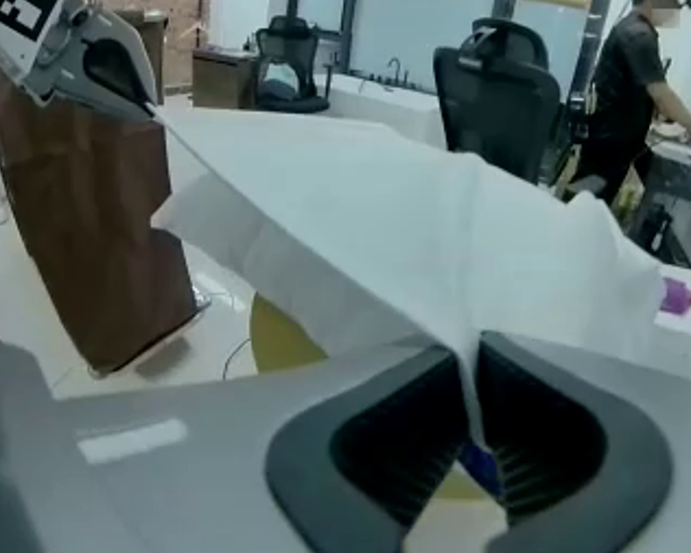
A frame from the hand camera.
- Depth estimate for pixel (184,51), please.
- About 3.762m
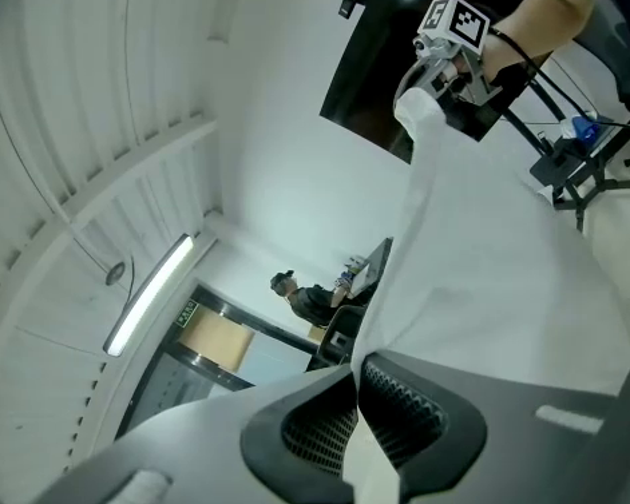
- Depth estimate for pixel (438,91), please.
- About 0.201m
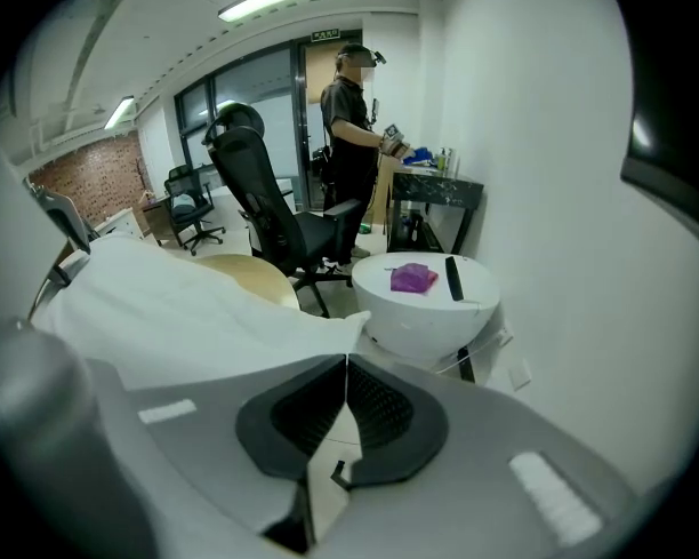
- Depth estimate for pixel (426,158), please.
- About 0.693m
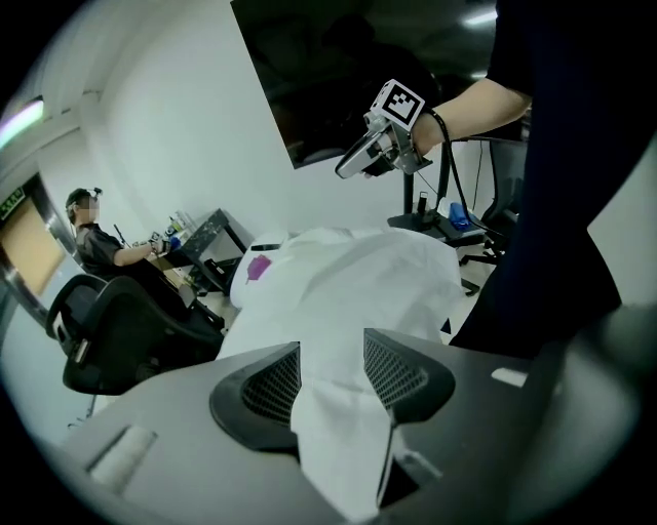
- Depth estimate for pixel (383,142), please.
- About 0.220m
